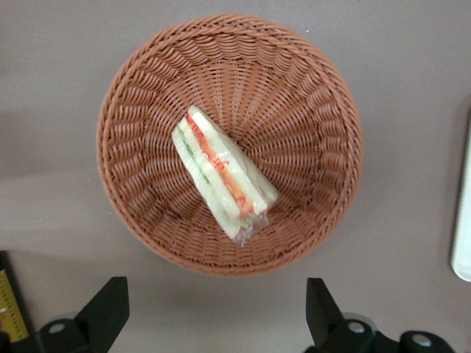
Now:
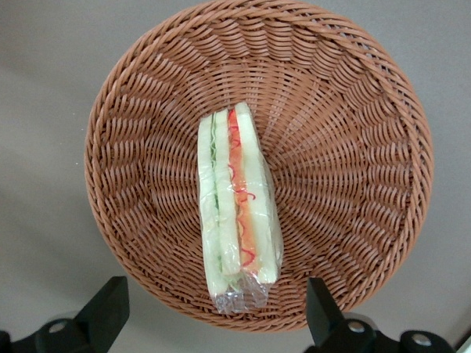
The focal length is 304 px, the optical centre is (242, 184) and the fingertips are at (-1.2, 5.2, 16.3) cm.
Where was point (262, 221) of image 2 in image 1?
[239, 174]
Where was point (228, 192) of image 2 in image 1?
[210, 169]
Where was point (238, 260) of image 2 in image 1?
[236, 206]
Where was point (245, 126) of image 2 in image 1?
[200, 121]
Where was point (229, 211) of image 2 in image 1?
[215, 179]
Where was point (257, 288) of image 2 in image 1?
[258, 219]
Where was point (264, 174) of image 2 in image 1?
[228, 144]
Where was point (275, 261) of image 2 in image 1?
[262, 195]
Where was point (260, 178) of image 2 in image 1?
[225, 148]
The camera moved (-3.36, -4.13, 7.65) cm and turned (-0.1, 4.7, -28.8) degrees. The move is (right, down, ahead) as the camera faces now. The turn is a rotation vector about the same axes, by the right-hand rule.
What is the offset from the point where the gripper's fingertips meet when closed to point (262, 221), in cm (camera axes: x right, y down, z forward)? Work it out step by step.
In image 1: (239, 174)
Lens distortion: small
With the camera's turn undone = (239, 174) rotated by (0.1, -4.7, 28.8) degrees = (220, 167)
Parallax in y = 167 - 221 = -54 px
Pixels from centre = 167 - 184 = -17 px
Depth = (focal length * move down - pixels from centre * move ahead) / parallax = (304 * (-4.13) - (-17) * 7.65) / (-54) = (-1255.52 - (-130.05)) / (-54) = -1125.47 / (-54) = 20.8 cm
Right of the camera = (x - centre x) * depth / focal length = (262 - 242) * 20.8 / 304 = 1.4 cm
Down from the camera = (y - centre y) * depth / focal length = (221 - 184) * 20.8 / 304 = 2.5 cm
Offset = (right, down, depth) - fingertips = (1.4, 2.5, 20.8) - (-1.2, 5.2, 16.3) = (2.6, -2.7, 4.5) cm
If I closed now, would that point be between the fingertips? no
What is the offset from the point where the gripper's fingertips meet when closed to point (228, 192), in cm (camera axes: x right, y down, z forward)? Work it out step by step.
In image 1: (210, 169)
Lens distortion: small
With the camera's turn undone = (210, 169) rotated by (0.1, -4.7, 28.8) degrees = (197, 148)
Parallax in y = 148 - 192 = -44 px
Pixels from centre = 148 - 184 = -36 px
Depth = (focal length * move down - pixels from centre * move ahead) / parallax = (304 * (-4.13) - (-36) * 7.65) / (-44) = (-1255.52 - (-275.4)) / (-44) = -980.12 / (-44) = 22.3 cm
Right of the camera = (x - centre x) * depth / focal length = (228 - 242) * 22.3 / 304 = -1.0 cm
Down from the camera = (y - centre y) * depth / focal length = (192 - 184) * 22.3 / 304 = 0.6 cm
Offset = (right, down, depth) - fingertips = (-1.0, 0.6, 22.3) - (-1.2, 5.2, 16.3) = (0.2, -4.6, 6.0) cm
If I closed now, would that point be between the fingertips? no
